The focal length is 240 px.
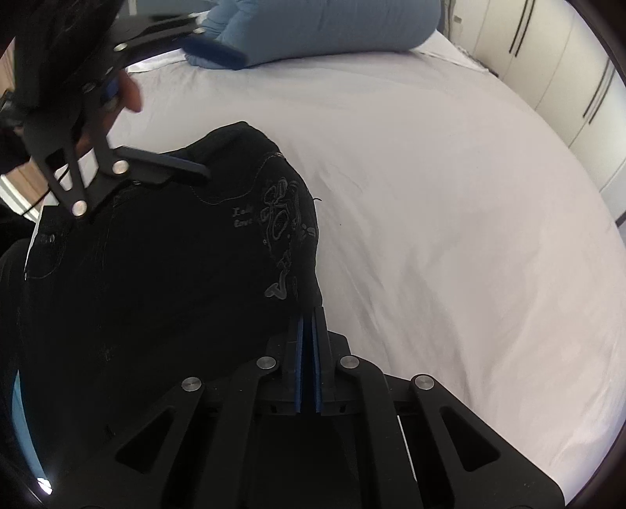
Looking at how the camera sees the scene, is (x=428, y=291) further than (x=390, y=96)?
No

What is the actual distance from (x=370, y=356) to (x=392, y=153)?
7.64 inches

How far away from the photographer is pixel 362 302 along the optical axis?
0.553ft

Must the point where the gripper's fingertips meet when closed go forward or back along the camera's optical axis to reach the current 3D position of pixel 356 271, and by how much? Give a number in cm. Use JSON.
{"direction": "forward", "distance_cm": 4.8}

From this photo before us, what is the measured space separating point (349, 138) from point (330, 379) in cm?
23.5

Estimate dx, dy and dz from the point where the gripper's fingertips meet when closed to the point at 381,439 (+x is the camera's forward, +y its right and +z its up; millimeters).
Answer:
(-82, 17, -10)

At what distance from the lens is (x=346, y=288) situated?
174 mm

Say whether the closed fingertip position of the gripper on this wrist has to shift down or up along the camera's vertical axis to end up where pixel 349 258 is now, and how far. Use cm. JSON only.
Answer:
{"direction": "up", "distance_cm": 3.6}

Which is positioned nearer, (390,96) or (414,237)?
(414,237)

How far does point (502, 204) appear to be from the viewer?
19.3 centimetres

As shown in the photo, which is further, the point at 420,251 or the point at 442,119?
the point at 442,119

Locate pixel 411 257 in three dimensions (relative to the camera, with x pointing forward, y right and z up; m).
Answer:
(0.177, 0.080, 0.000)

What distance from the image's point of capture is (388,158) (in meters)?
0.220

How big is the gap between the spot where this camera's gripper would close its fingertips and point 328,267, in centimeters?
6.0

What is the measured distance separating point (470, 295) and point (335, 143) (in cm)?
19.4

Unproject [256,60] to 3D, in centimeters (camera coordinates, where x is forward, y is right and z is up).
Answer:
(32.5, -9.5, 35.7)

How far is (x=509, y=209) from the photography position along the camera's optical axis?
0.190 metres

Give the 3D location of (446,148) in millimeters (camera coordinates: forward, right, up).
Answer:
(226, 159, 126)

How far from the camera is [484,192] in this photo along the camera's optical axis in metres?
0.200

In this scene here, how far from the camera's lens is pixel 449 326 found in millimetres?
152

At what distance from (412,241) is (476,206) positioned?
0.298ft

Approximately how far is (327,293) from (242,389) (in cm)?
11.3

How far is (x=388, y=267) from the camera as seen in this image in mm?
176

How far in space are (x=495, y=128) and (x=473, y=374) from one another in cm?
35.0

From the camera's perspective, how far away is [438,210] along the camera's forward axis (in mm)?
192
